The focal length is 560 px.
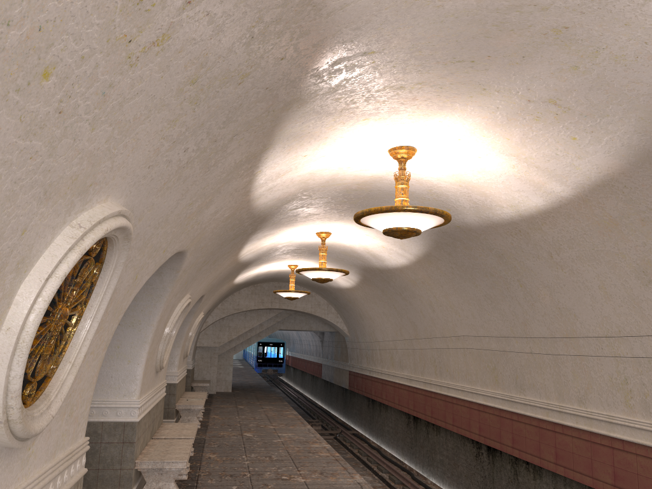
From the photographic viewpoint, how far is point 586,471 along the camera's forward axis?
7149 millimetres

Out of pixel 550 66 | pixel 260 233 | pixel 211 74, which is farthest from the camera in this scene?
pixel 260 233

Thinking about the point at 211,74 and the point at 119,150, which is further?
the point at 211,74

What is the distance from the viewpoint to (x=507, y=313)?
8.72 meters

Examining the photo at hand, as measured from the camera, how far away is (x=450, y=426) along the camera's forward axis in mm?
11416

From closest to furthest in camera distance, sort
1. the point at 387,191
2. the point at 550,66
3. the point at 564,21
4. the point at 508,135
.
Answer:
1. the point at 564,21
2. the point at 550,66
3. the point at 508,135
4. the point at 387,191

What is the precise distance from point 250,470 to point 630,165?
267 inches

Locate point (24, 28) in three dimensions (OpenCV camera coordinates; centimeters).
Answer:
(-74, -53, 138)

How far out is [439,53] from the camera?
12.8 ft

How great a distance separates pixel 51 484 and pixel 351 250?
898 centimetres

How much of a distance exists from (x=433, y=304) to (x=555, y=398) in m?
3.76

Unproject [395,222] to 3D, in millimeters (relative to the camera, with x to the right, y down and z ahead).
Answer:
(691, -218, 5594)

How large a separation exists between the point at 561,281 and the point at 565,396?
172cm

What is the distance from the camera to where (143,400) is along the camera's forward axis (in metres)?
7.15

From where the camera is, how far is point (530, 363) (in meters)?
8.48

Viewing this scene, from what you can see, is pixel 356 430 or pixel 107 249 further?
pixel 356 430

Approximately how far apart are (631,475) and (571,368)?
1473 mm

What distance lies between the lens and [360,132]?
17.4 ft

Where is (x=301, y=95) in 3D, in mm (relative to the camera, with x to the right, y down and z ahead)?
(-167, -1015, 3840)

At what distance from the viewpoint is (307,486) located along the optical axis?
785cm

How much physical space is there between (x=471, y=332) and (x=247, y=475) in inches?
182

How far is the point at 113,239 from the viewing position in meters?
2.93
